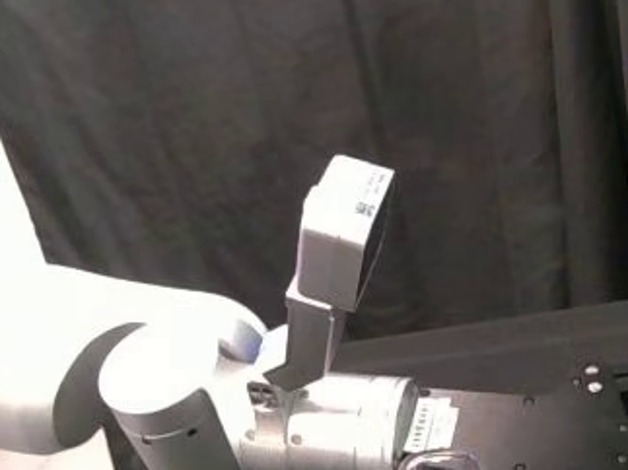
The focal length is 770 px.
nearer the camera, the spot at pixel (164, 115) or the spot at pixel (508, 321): spot at pixel (508, 321)
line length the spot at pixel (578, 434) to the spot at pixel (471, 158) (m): 0.85
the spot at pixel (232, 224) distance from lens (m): 1.29
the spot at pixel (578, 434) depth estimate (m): 0.32
